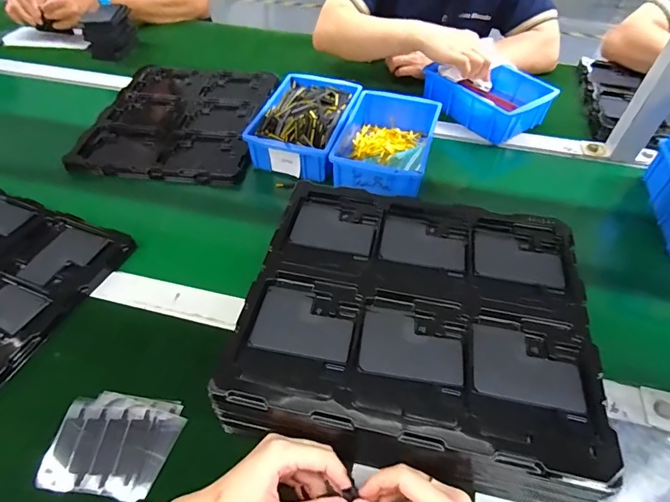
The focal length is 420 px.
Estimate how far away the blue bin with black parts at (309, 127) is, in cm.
69.1
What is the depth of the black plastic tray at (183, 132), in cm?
75.2
